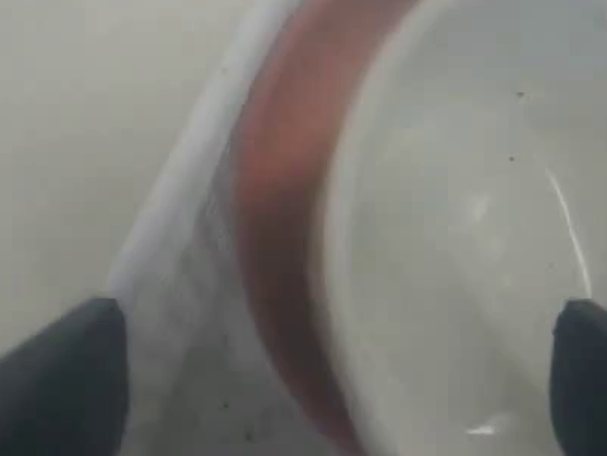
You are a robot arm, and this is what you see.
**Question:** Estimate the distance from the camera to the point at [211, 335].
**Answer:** 22.5 centimeters

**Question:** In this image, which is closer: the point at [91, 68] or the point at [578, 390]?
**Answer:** the point at [578, 390]

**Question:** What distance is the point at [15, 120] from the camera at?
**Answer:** 24.2 centimeters

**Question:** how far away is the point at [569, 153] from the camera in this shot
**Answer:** 18.9 centimeters

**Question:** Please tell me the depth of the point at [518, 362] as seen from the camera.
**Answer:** 18.5 centimeters

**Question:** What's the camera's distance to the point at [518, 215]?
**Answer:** 19.1 centimeters

